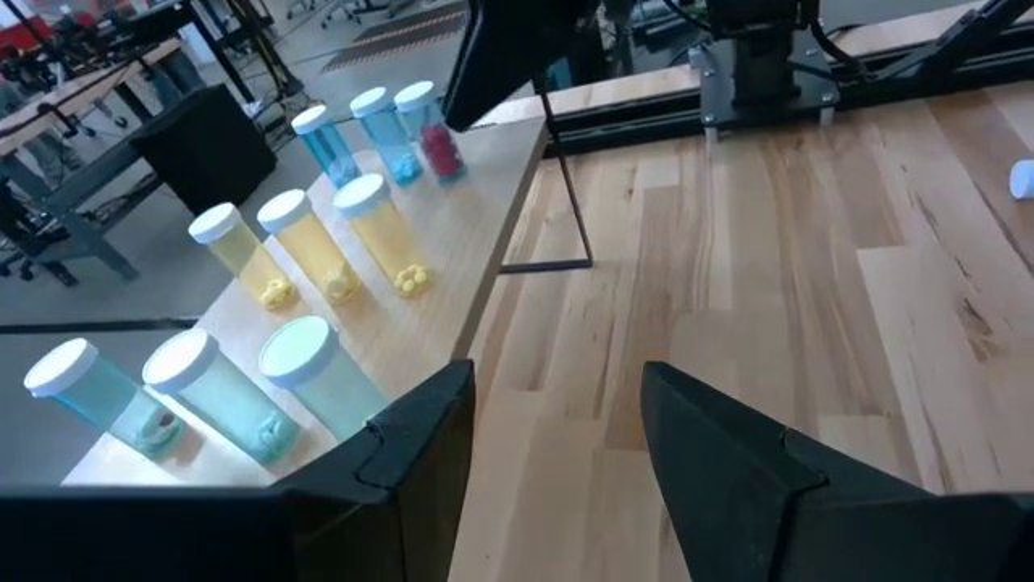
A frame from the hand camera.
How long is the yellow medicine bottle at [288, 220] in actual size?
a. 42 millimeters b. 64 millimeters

b

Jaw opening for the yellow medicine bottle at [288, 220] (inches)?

0.9 inches

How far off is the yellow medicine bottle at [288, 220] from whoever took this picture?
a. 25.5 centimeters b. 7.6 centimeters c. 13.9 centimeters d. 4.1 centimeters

a

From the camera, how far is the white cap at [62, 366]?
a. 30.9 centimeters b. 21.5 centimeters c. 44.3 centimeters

b

